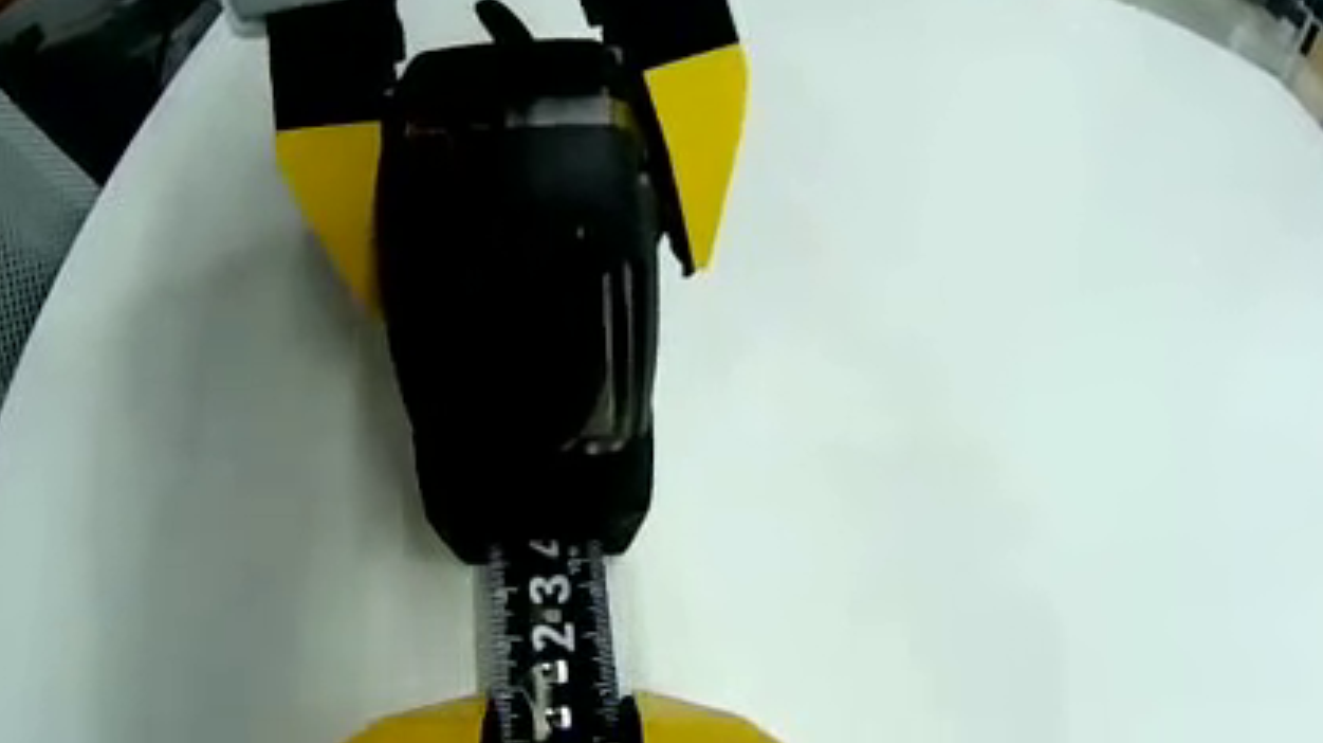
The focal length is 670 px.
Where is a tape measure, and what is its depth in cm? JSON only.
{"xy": [550, 677], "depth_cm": 11.2}
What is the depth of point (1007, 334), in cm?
17.6
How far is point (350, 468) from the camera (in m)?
0.157
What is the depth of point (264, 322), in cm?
18.4
